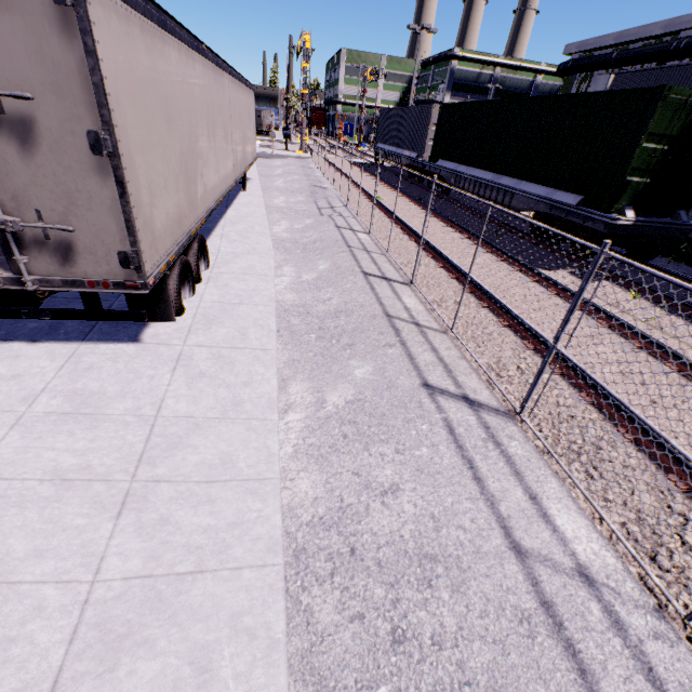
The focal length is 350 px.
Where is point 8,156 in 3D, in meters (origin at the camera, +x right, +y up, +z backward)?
(-3.12, 1.75, -3.19)

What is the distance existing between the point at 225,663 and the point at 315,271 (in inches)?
299

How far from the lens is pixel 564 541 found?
3.03 meters

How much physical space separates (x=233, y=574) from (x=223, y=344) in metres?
3.02

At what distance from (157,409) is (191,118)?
4922 mm

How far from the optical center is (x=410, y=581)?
2.64 metres

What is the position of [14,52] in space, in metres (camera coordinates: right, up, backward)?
(-2.70, 2.39, -2.82)

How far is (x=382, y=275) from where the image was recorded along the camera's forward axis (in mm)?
8102

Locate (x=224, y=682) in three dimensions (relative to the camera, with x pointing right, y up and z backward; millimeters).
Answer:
(-687, -1902, -1954)

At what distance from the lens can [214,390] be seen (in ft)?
13.1

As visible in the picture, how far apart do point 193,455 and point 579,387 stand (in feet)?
15.7

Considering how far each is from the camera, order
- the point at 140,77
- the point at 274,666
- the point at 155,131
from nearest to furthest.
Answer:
1. the point at 274,666
2. the point at 140,77
3. the point at 155,131

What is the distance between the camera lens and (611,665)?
2322 millimetres

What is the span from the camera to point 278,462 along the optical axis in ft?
10.7

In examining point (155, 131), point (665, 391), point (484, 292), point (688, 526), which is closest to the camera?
point (688, 526)

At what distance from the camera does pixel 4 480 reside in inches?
111

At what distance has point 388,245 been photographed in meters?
9.24

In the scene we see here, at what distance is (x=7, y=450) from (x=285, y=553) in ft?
8.64

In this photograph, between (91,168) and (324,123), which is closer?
(91,168)

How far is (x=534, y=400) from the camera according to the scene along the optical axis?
4488mm

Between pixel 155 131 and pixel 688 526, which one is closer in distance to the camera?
pixel 688 526

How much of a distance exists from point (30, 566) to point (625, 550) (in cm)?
456

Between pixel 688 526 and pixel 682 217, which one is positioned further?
pixel 682 217
